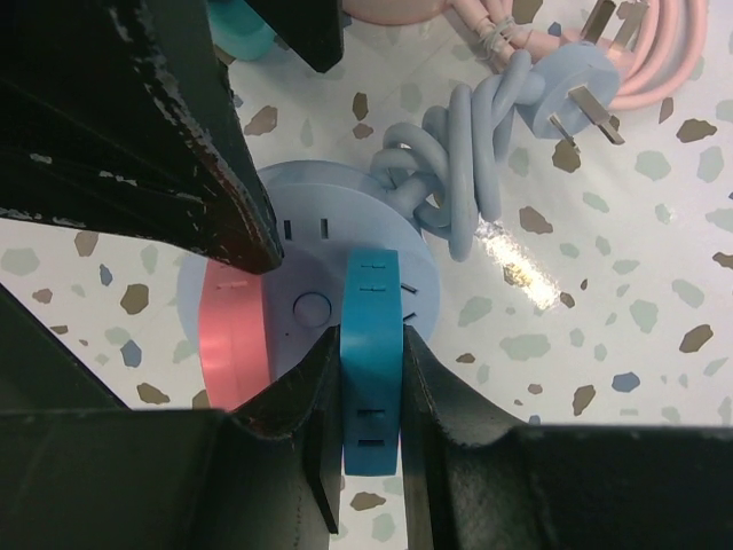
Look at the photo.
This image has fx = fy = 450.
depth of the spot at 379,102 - 23.3 centimetres
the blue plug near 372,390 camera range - 11.6 centimetres
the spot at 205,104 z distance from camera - 7.1 centimetres
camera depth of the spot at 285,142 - 23.6 centimetres
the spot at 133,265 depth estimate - 24.5 centimetres
